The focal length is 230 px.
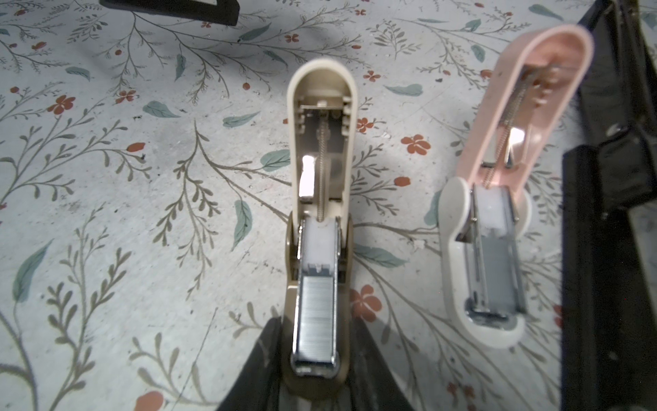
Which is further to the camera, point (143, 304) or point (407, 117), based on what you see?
point (407, 117)

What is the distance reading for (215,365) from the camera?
0.310 feet

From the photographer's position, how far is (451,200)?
11.0cm

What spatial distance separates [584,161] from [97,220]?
269 millimetres

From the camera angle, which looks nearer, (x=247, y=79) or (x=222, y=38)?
(x=247, y=79)

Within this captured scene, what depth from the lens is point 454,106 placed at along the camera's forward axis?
6.37 inches

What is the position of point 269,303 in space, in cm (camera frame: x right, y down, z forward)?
(-2.1, 4.4, 10.5)

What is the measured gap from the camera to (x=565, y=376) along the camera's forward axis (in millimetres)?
89

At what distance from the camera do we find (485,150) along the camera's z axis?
95 millimetres

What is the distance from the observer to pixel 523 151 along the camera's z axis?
0.097 metres

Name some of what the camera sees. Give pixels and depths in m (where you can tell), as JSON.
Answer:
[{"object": "opened pink stapler", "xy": [497, 214], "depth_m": 0.100}, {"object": "beige stapler", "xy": [322, 199]}]

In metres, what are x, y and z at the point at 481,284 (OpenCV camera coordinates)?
(0.066, 0.032, 0.092)

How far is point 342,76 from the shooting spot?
0.067 meters

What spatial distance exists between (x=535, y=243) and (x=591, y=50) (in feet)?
0.260

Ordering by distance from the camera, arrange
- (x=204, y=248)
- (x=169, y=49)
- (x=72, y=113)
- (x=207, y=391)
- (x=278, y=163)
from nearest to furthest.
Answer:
(x=207, y=391) < (x=204, y=248) < (x=278, y=163) < (x=72, y=113) < (x=169, y=49)

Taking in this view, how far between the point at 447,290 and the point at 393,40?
195 mm

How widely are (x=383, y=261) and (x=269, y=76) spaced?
154 millimetres

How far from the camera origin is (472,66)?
182mm
